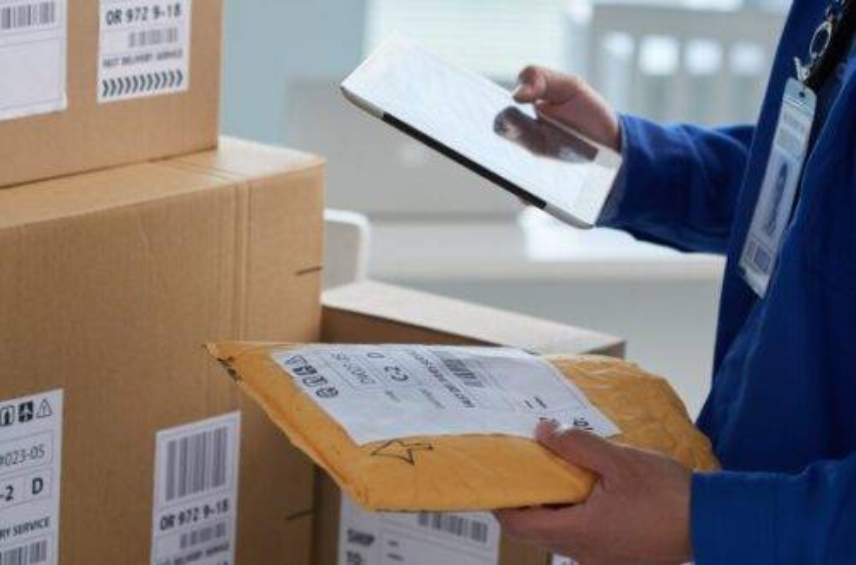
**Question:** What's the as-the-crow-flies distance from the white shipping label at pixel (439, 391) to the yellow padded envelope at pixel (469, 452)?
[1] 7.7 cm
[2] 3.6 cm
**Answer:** [1]

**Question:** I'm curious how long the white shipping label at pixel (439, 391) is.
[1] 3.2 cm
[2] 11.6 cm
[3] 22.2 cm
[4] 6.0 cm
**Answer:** [3]

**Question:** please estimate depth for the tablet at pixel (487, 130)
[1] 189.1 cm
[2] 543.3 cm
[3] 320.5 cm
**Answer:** [1]

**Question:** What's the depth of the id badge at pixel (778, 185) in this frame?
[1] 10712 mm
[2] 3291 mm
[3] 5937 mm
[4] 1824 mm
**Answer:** [4]

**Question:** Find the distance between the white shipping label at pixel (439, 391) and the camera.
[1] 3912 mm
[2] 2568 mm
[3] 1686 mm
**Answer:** [3]

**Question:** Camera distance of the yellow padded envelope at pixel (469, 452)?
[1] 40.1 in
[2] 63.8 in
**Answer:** [2]

